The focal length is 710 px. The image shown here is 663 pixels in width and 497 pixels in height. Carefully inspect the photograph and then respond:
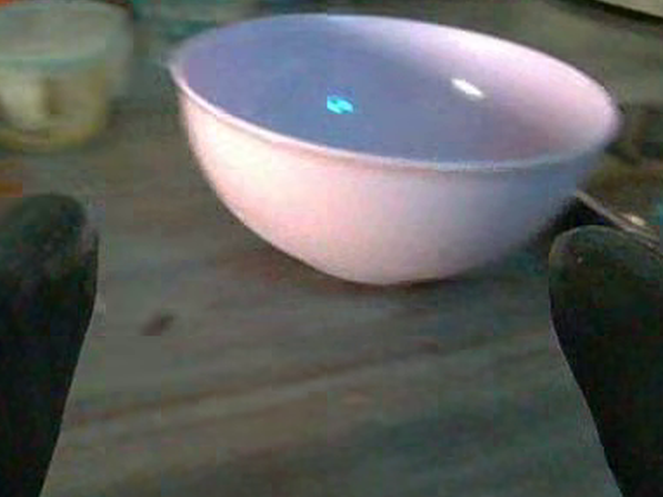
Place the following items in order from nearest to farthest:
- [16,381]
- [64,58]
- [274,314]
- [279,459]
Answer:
[16,381] → [279,459] → [274,314] → [64,58]

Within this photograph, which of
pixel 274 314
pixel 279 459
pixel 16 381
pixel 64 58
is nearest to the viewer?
pixel 16 381

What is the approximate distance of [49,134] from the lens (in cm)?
27.5

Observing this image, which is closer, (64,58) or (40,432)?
(40,432)

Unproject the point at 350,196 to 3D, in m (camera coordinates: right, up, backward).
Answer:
(0.005, 0.013, -0.180)

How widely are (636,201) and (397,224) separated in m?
0.140

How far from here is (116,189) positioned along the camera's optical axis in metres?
0.256

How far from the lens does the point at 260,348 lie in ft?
0.630

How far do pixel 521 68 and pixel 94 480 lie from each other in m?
0.205

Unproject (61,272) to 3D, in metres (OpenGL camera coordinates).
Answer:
(-0.033, -0.003, -0.083)

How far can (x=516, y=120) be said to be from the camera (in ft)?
0.853

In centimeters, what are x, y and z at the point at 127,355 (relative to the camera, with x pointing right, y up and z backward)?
(-5.4, -2.8, -18.4)

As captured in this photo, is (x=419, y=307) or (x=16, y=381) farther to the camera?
(x=419, y=307)

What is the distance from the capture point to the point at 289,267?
0.225 meters

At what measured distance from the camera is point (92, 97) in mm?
269

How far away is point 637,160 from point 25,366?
0.293m

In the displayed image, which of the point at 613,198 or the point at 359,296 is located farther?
the point at 613,198

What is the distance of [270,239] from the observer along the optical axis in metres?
0.216

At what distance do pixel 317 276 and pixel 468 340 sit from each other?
0.050 meters

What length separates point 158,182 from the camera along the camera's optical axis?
26.5 centimetres

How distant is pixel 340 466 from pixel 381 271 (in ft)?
0.206

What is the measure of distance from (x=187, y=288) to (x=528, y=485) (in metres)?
0.107

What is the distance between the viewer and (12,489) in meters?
0.071
